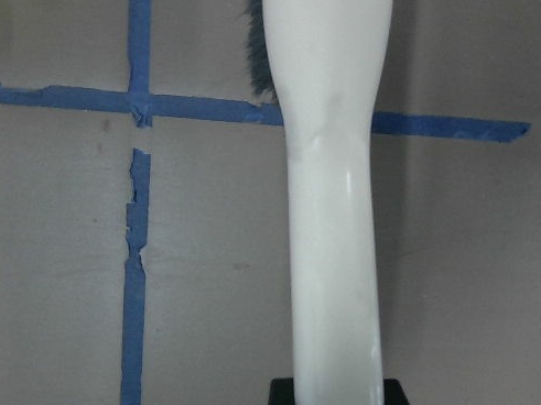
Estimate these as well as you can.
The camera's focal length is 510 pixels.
Work out whether point (409, 84) or point (293, 154) is the more distant one. Tell me briefly. Answer: Looks like point (409, 84).
camera to point (261, 227) distance pls
Answer in a sentence. Answer: That's 0.245 m.
Estimate depth: point (216, 278). Answer in a sentence. Answer: It's about 0.247 m away.
How distant is point (145, 166) from point (33, 88)? Answer in a sentence. Answer: I'd say 0.061 m.
Depth of point (185, 117) from the viewer? Answer in a sentence. Answer: It's roughly 0.241 m from the lens.
Quick one: depth of point (33, 88)? Tell me briefly. Answer: Roughly 0.241 m from the viewpoint.
I want to know how far point (145, 166) is from the camera. Tell me briefly. Answer: Depth: 0.243 m.
